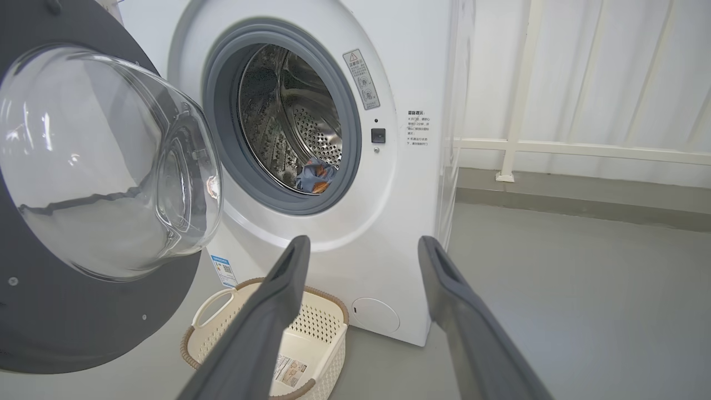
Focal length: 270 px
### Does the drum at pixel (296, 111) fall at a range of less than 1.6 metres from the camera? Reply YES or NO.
YES.

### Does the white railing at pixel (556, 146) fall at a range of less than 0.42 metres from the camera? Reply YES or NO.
NO.

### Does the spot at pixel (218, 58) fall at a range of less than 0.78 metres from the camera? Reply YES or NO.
YES.

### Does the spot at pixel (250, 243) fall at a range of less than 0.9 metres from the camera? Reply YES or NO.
YES.

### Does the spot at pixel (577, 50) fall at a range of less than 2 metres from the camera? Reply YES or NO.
YES.

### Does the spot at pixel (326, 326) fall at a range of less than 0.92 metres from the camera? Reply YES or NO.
YES.

